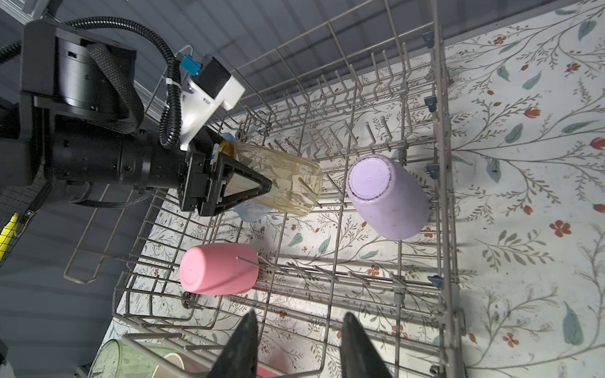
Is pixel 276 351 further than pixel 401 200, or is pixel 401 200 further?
pixel 276 351

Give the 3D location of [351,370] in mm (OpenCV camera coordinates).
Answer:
(15, 51, 75)

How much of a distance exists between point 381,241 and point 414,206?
114mm

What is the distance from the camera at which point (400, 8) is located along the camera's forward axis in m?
0.450

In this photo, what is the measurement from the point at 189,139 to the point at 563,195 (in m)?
0.416

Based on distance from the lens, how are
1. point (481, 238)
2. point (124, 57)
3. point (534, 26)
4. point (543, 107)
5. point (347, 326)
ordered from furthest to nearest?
1. point (534, 26)
2. point (543, 107)
3. point (481, 238)
4. point (124, 57)
5. point (347, 326)

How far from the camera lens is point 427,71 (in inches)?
17.65

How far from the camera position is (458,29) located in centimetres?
45.9

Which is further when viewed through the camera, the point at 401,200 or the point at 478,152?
the point at 478,152

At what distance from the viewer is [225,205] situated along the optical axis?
0.281 meters

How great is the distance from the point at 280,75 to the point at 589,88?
1.835 ft

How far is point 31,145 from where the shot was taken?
191 millimetres

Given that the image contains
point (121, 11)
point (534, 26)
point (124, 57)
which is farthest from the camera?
point (121, 11)

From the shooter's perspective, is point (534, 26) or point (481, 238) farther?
point (534, 26)

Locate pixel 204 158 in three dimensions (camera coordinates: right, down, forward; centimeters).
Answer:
(-9.9, -2.9, 24.8)

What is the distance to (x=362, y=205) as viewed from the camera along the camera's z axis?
0.248m

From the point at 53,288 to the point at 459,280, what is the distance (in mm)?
906

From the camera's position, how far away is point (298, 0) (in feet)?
1.561

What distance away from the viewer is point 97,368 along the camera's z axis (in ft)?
1.317

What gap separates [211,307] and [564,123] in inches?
23.89

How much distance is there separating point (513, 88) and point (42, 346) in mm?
1112

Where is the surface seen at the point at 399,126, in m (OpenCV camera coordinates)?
(0.170, -0.103, 0.434)

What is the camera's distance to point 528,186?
29.9cm
